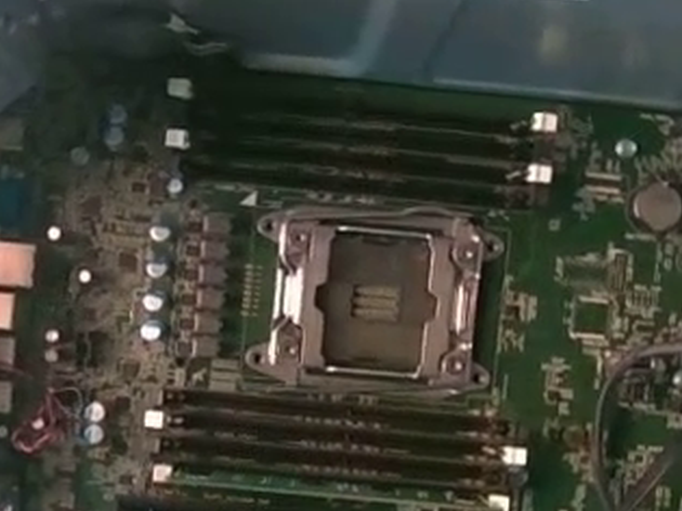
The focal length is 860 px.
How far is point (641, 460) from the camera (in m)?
0.362
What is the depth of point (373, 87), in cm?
35.7
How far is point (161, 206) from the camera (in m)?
0.360
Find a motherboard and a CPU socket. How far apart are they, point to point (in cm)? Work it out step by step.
Motherboard: pixel (332, 310), depth ~ 35.8 cm
CPU socket: pixel (375, 284), depth ~ 35.8 cm
Offset in the image plane ~ 2.1 cm
Depth offset = 35.8 - 35.8 = 0.0 cm
Distance = sqrt(offset in the image plane**2 + depth offset**2) = sqrt(2.1**2 + 0.0**2) = 2.1 cm
